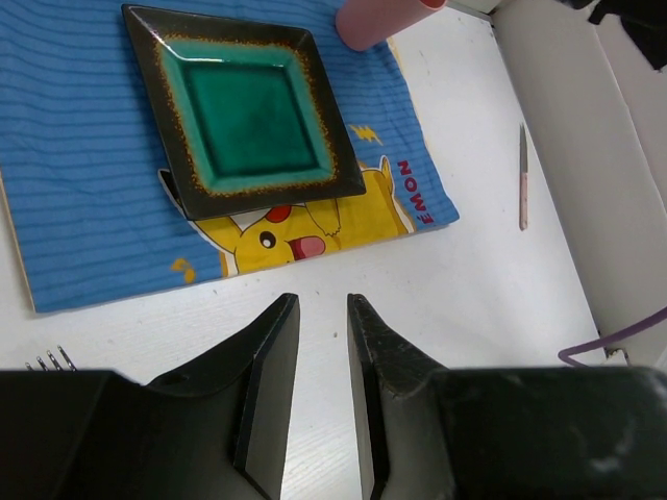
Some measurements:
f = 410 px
How far does the fork at pixel (54,361) sit to either side of the jaws? A rough figure will do.
Answer:
186 millimetres left.
Forward distance along the gripper's axis, fingertips to the plate at pixel (251,125)? A rough figure will do.
Answer:
Estimated 279 millimetres.
Estimate how far the plate at pixel (251,125) sits to the left or right of the gripper tips. A rough figure will do.
Answer:
For the plate at pixel (251,125): 79 millimetres left.
Moving forward 70 millimetres along where it's aimed, does the hand stay short of the fork at pixel (54,361)? (Y/N)
Answer:
N
